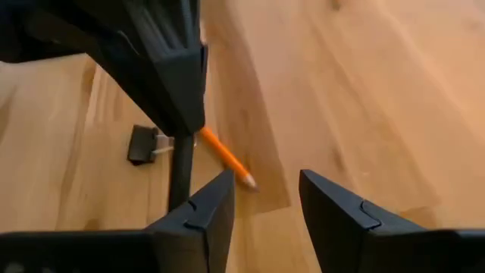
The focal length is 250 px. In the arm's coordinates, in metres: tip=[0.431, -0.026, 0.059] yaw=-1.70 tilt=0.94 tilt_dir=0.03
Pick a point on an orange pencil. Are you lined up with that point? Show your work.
Orange pencil: pixel (229, 159)
Where the gripper would land if it went straight down: (283, 214)
Error right in the picture: about -0.037 m
Error up in the picture: about 0.042 m
Picture right, in the arm's axes = (cos(yaw), sin(yaw)) = (cos(-1.70), sin(-1.70)) = (-0.129, -0.992)
Picture up, in the arm's axes = (-sin(yaw), cos(yaw)) = (0.992, -0.129)
Move = error right * picture right + error up * picture up = -0.037 * (-0.129, -0.992) + 0.042 * (0.992, -0.129) = (0.046, 0.031) m
Goal = tip + move = (0.431, -0.026) + (0.046, 0.031) = (0.477, 0.005) m
Length of the move = sqrt(0.046^2 + 0.031^2) = 0.055 m
Lined up (within 0.02 m)? 0.055 >= 0.02, so no
